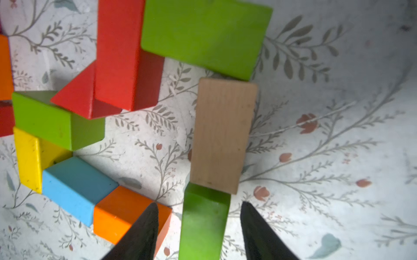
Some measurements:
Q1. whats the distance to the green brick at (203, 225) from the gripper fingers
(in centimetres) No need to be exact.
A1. 1 cm.

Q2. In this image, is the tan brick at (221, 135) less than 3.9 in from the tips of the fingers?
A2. Yes.

